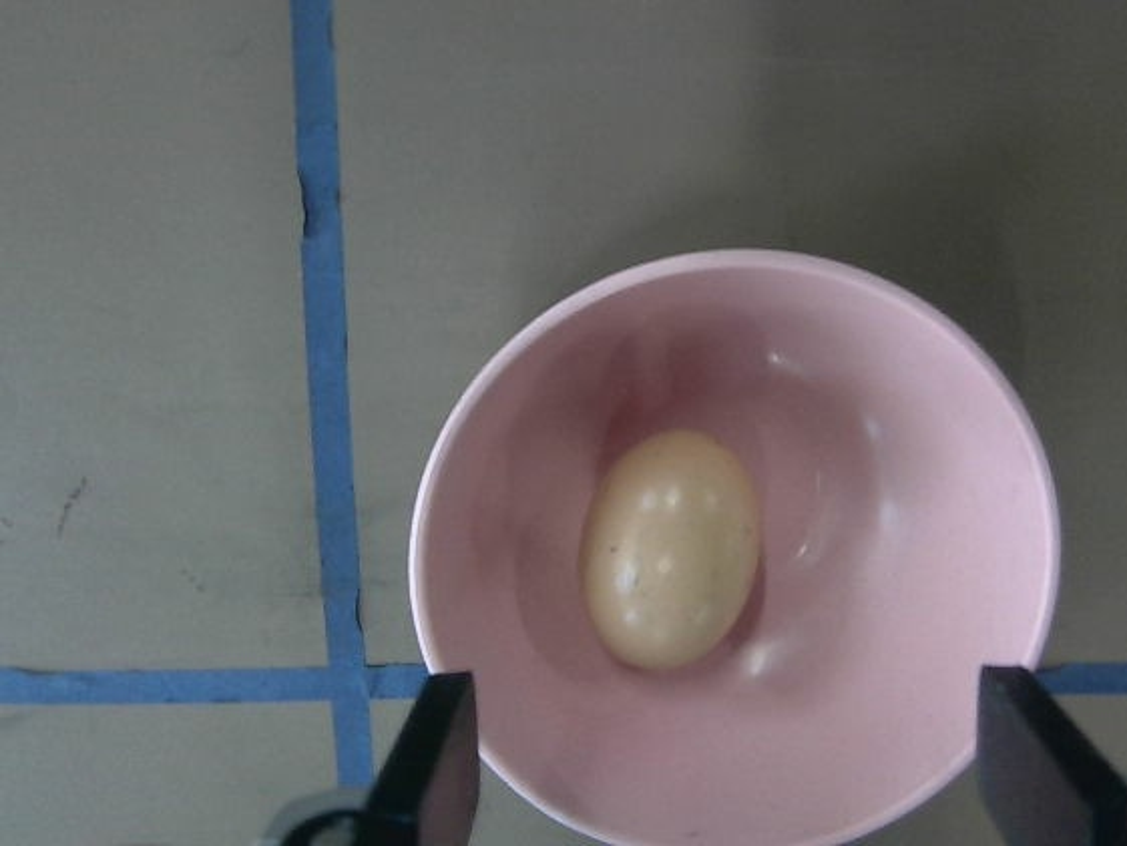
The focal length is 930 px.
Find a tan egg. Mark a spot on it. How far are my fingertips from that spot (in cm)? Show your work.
Where the fingertips would meet: pixel (720, 700), depth ≈ 16.0 cm
Tan egg: pixel (671, 525), depth ≈ 21.3 cm
Ahead = object depth - fingertip depth = 21.3 - 16.0 = 5.3 cm
Right of the fingertips ≈ -0.7 cm
Down from the fingertips ≈ -2.1 cm
Straight-line distance = √(ahead² + right² + down²) = √(5.3² + (-0.7)² + (-2.1)²) = 5.7 cm
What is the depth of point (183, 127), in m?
0.222
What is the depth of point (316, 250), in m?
0.229
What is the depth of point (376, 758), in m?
0.257
